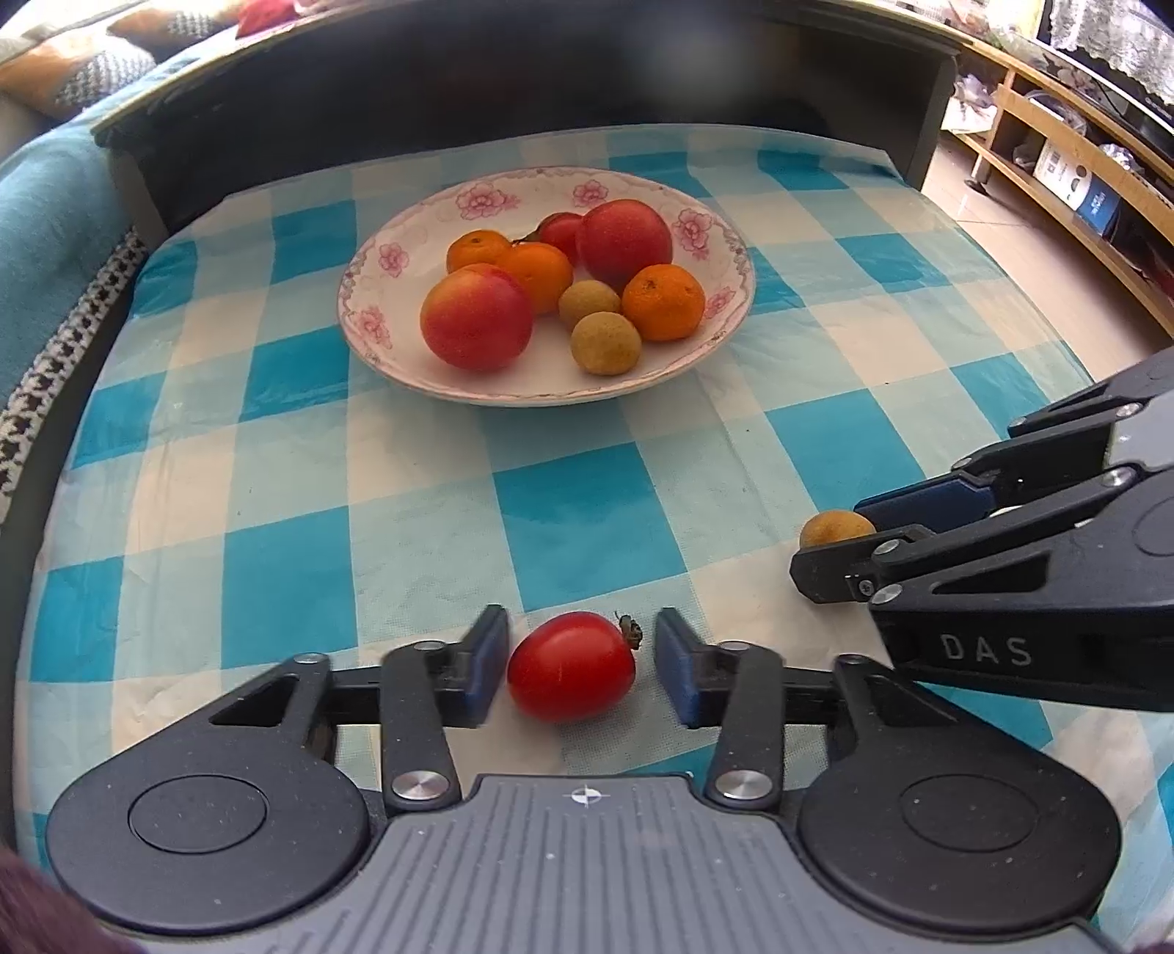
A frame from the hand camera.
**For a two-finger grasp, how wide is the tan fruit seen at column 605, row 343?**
approximately 0.027 m

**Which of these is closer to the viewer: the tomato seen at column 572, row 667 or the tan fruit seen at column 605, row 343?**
the tomato

